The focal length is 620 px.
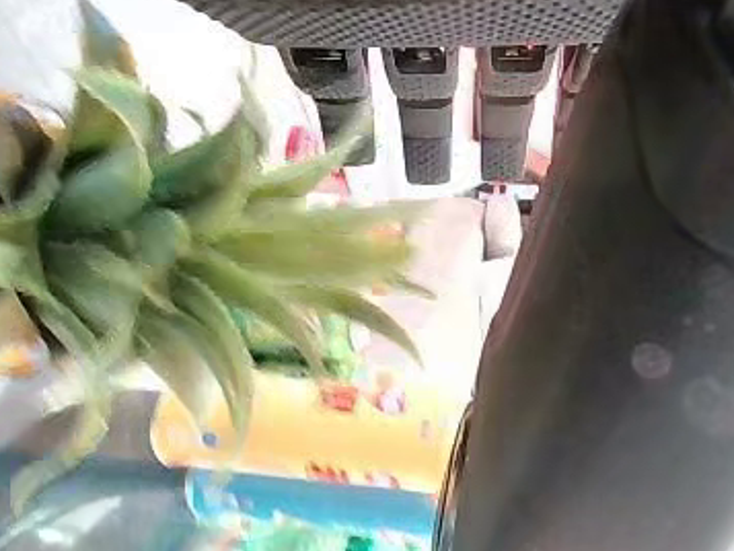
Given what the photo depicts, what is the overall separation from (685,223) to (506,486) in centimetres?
4.3

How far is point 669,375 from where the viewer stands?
5.8 cm

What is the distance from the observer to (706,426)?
0.060m

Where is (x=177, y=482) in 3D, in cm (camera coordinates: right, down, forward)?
(-13.0, 14.5, 48.3)

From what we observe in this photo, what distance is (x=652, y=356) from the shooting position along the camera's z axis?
5.8 centimetres

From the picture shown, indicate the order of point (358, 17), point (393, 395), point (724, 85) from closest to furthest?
point (724, 85), point (358, 17), point (393, 395)

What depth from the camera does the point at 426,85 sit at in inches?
5.53

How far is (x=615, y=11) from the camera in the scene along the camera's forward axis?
7.1cm

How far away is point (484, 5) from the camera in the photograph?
0.242 ft

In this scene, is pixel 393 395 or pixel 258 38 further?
pixel 393 395

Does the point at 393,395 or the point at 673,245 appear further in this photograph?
the point at 393,395

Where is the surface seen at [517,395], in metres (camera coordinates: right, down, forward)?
(0.017, 0.014, 0.071)

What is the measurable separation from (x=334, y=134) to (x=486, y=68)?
0.135 feet

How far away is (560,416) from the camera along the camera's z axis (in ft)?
0.220

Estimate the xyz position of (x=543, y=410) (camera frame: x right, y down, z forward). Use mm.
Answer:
(20, 15, 69)

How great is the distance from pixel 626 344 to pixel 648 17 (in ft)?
0.100

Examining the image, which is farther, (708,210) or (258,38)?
(258,38)

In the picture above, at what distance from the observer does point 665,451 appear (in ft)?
0.207

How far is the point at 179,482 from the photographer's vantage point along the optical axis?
1.583 feet

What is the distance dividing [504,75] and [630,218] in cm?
7.6

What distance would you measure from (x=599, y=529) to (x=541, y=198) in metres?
0.040

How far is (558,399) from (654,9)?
1.60 inches

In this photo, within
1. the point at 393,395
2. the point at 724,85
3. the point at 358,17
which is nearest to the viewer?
the point at 724,85
